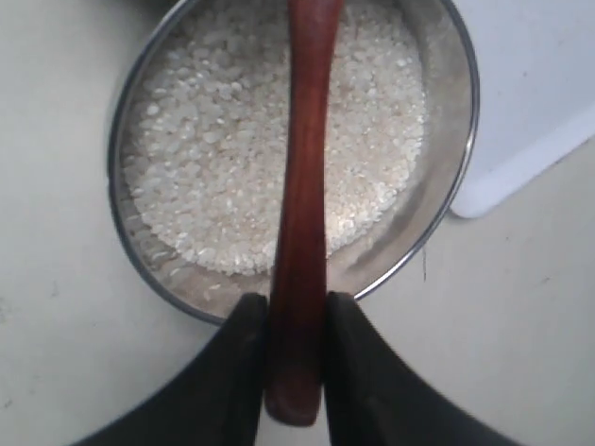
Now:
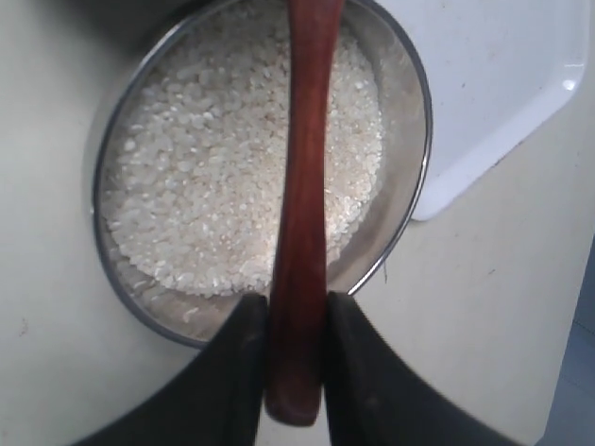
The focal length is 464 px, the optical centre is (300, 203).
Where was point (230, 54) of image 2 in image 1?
[263, 22]
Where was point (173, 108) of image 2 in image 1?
[199, 74]
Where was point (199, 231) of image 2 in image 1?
[223, 207]
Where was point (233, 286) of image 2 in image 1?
[256, 266]
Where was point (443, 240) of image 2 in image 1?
[490, 241]
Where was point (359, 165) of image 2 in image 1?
[396, 150]
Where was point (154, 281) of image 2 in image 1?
[175, 253]
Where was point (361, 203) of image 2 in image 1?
[396, 191]
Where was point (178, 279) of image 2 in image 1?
[200, 253]
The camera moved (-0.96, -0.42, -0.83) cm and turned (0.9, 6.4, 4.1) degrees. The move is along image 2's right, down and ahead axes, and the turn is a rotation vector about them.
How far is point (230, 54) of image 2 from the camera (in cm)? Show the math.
Same point in image 1: (263, 22)
Lens distortion: small
With the camera's turn undone = (263, 22) rotated by (-0.9, -6.4, -4.1) degrees = (198, 32)
Shift in x = 198 - 230 = -32 px
Pixels from centre = 198 - 300 = -102 px
Depth = (focal length * move right - pixels from centre * move ahead) / shift = (464 * (-0.96) - (-102) * (-0.83)) / (-32) = (-445.44 - 84.66) / (-32) = -530.1 / (-32) = 16.6 cm
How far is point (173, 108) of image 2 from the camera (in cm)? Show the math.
Same point in image 1: (199, 74)
Lens distortion: small
With the camera's turn undone = (199, 74) rotated by (-0.9, -6.4, -4.1) degrees = (135, 87)
Shift in x = 135 - 173 = -38 px
Pixels from centre = 135 - 300 = -165 px
Depth = (focal length * move right - pixels from centre * move ahead) / shift = (464 * (-0.96) - (-165) * (-0.83)) / (-38) = (-445.44 - 136.95) / (-38) = -582.39 / (-38) = 15.3 cm
